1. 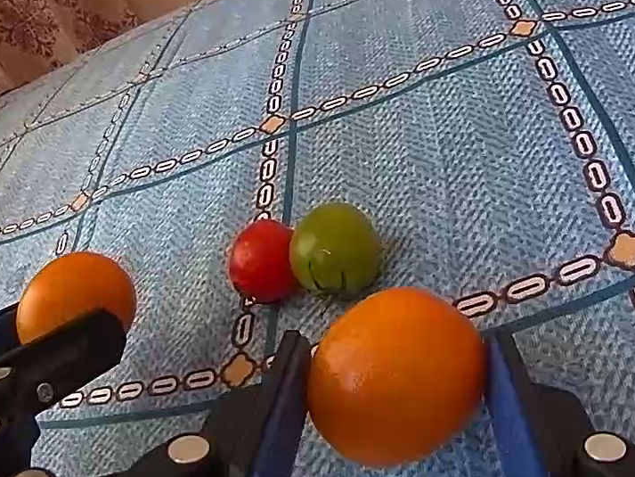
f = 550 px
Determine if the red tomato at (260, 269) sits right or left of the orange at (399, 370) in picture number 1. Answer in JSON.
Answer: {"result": "left"}
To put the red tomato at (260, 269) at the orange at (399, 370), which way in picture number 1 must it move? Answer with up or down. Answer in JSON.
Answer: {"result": "down"}
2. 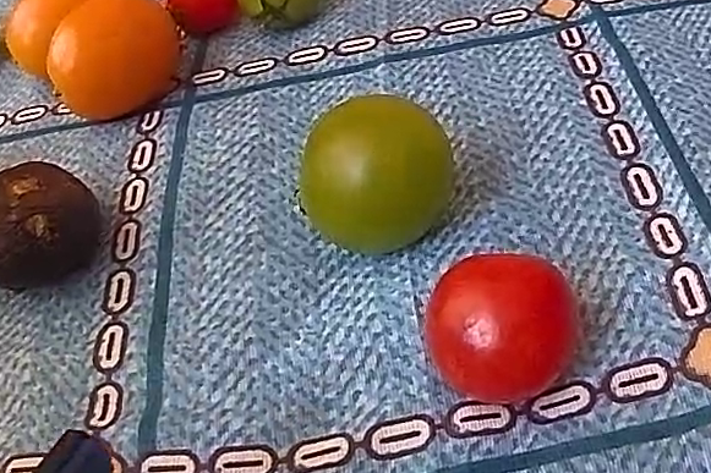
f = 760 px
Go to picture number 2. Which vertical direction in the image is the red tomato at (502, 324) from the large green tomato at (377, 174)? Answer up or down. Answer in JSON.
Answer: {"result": "down"}
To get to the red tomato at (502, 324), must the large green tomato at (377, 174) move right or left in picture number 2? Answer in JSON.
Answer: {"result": "right"}
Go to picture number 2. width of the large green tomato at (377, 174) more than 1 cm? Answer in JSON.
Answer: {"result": true}
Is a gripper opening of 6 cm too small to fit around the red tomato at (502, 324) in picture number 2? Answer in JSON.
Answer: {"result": false}
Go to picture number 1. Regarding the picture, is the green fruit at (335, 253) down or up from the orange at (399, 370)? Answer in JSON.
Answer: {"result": "up"}
